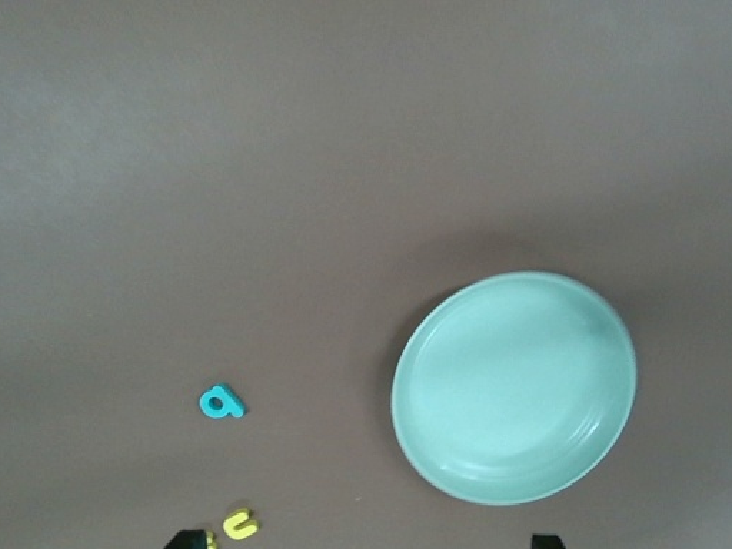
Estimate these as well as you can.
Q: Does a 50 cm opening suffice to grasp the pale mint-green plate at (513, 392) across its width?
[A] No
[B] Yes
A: [B]
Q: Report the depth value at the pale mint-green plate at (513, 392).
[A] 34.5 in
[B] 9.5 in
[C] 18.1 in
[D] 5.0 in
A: [C]
